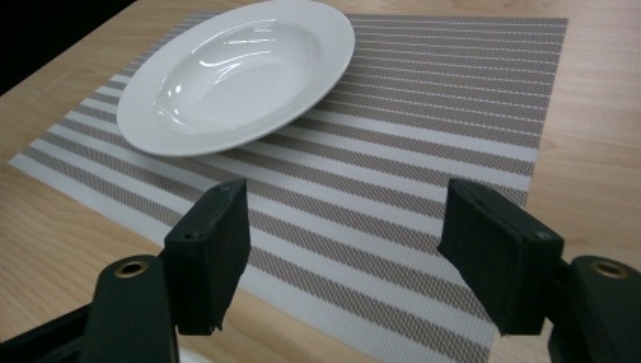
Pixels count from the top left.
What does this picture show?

A shiny white dish rests on a striped mat on a light wooden surface, with two dark gripper fingers in the foreground.

Straight-line distance, the plate near column 233, row 71 to pixel column 171, row 53? Roughly is fine. Write numbers in words.

Six centimetres.

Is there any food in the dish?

No, the dish is empty.

Say the depth of the plate near column 233, row 71. Roughly is fine. Write numbers in words.

Thirty-three centimetres.

How far is pixel column 171, row 53 from me, looking through this camera? Roughly is fine. Write numbers in words.

Thirty-three centimetres.

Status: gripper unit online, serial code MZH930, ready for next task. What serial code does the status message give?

The serial code is MZH930.

